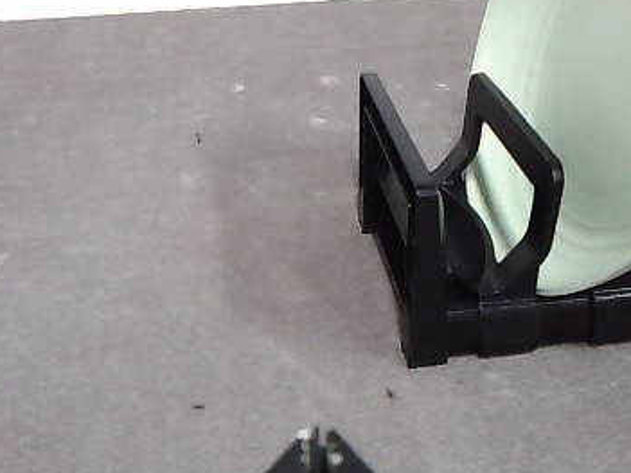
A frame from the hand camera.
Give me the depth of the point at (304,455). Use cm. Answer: 11.7cm
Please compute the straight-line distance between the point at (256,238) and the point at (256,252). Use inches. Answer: 0.5in
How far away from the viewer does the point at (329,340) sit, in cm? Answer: 33.8cm
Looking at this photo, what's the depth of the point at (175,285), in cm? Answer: 37.5cm
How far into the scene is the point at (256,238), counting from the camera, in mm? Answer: 408mm
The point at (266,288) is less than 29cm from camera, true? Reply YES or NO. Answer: NO
